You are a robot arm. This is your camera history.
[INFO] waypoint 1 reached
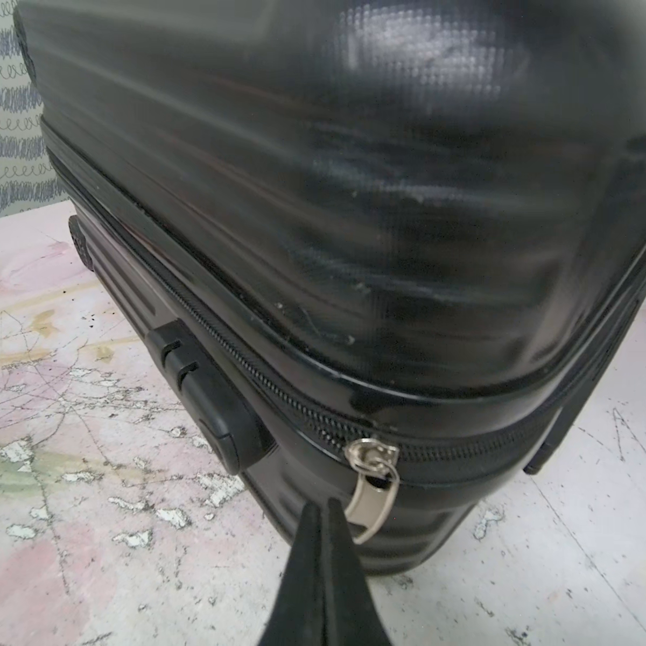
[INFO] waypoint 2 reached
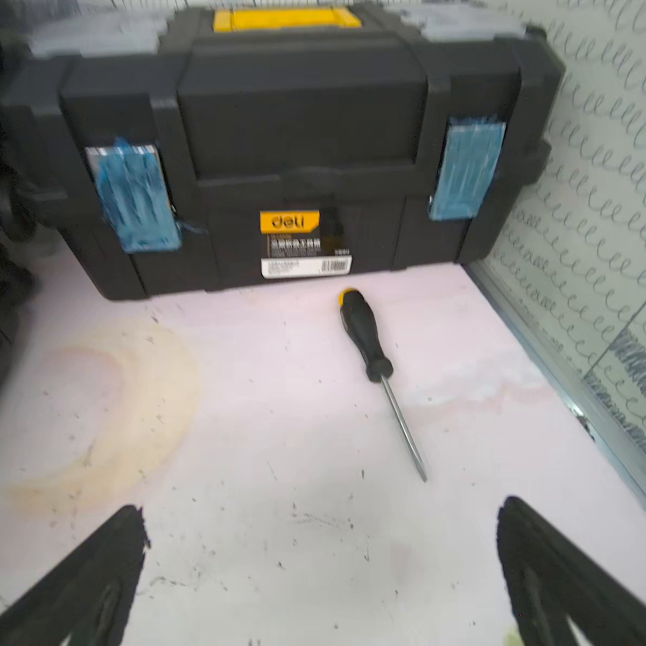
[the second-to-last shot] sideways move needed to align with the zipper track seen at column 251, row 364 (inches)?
0.8 inches to the left

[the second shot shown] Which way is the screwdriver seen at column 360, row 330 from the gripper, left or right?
Right

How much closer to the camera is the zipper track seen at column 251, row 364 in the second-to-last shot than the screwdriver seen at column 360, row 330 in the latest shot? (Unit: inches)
7.5 inches

